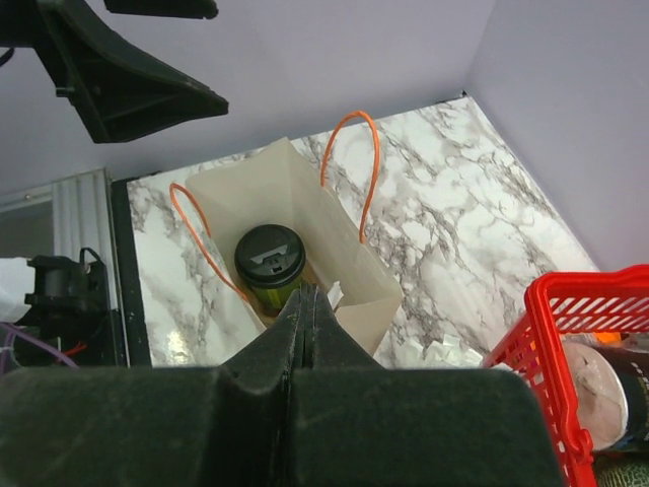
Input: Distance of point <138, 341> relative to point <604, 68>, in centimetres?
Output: 77.5 cm
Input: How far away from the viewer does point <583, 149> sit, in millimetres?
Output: 618 mm
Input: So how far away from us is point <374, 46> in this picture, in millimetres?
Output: 695 mm
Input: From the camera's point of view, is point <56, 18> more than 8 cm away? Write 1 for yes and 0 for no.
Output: 1
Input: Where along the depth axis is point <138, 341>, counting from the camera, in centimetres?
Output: 58.7 cm
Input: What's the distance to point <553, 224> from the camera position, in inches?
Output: 27.0 in
